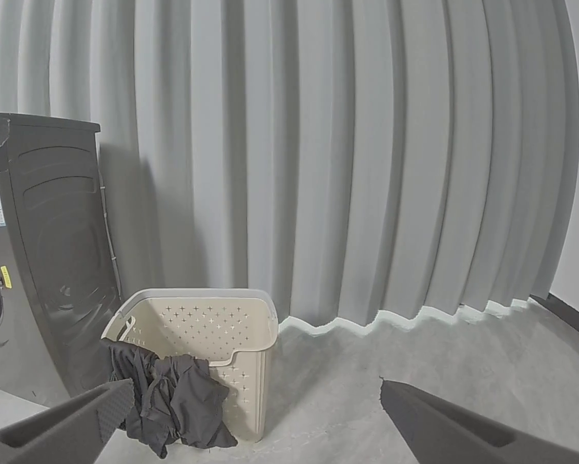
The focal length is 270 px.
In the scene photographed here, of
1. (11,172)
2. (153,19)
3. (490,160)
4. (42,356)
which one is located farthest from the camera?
(490,160)

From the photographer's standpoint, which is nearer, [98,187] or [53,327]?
[53,327]

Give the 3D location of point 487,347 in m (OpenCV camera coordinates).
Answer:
(0.888, 0.485, 0.977)

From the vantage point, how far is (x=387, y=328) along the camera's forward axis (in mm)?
1151

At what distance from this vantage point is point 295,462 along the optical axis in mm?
536

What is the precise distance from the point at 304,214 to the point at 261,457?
80.9cm

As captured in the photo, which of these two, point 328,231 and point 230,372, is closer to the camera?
point 230,372

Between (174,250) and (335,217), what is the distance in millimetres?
641

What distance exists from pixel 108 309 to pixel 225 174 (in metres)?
0.63

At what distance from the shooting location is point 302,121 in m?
0.95

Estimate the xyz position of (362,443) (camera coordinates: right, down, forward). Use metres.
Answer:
(0.217, 0.570, 0.596)

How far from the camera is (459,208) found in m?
1.07

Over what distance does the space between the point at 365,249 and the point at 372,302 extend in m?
0.24

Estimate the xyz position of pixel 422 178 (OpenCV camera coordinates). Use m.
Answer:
(0.535, -0.214, 1.022)

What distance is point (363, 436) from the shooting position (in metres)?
0.62

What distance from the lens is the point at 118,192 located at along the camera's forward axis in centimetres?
89.1

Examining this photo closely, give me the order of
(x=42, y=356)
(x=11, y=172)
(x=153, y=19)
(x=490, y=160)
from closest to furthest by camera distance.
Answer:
(x=11, y=172), (x=42, y=356), (x=153, y=19), (x=490, y=160)

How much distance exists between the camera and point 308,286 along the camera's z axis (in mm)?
1083

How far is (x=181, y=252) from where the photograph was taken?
1.01 metres

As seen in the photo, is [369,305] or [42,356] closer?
[42,356]

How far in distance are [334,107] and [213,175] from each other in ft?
1.63

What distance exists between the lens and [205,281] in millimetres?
1080

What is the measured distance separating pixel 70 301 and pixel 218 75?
856 millimetres
